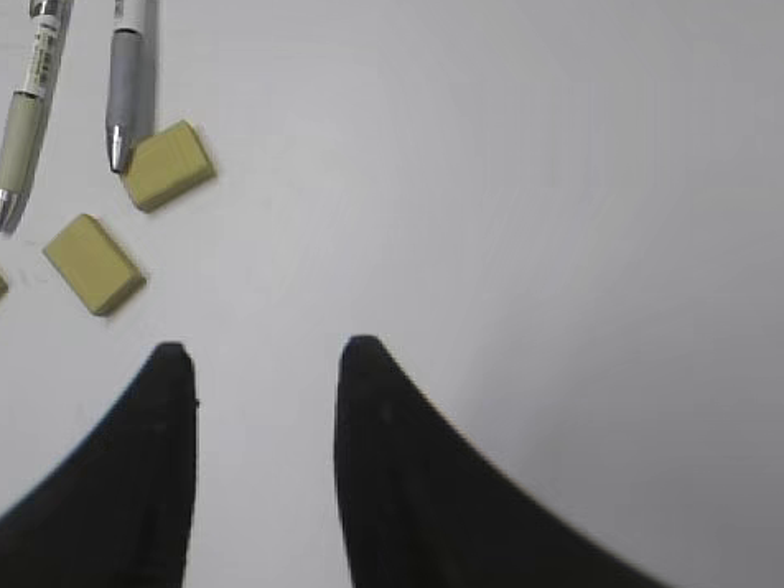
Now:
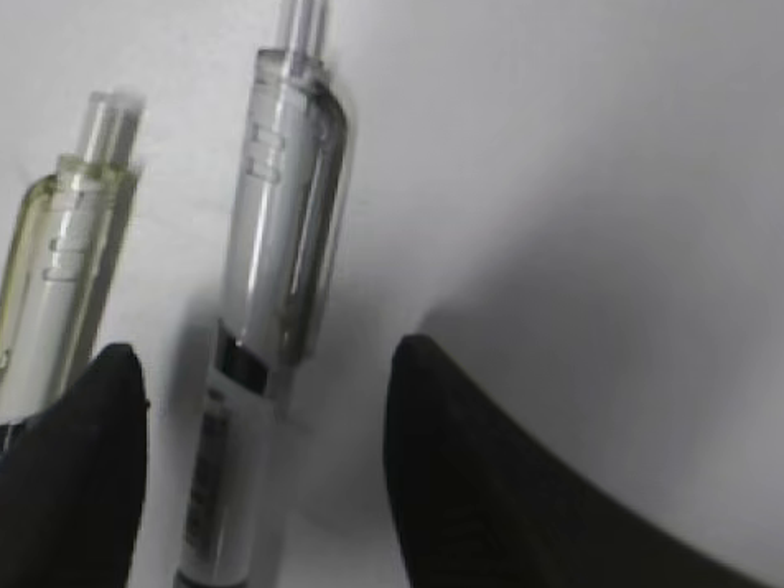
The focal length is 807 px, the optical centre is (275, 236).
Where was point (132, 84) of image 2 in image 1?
out of view
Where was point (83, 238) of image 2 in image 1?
out of view
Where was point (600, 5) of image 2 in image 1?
out of view
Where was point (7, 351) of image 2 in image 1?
out of view
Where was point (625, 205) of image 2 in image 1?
out of view
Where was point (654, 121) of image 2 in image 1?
out of view
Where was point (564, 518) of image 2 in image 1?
on the gripper
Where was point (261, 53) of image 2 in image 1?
out of view
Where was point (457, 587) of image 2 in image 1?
on the gripper
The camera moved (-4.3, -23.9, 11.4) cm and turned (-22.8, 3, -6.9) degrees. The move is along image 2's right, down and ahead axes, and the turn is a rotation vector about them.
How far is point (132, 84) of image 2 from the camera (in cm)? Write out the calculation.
Same point in image 1: out of view, so can't triangulate
Depth by eye: about 12.1 cm
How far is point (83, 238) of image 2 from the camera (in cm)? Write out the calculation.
Same point in image 1: out of view, so can't triangulate
Depth by eye: about 12.1 cm
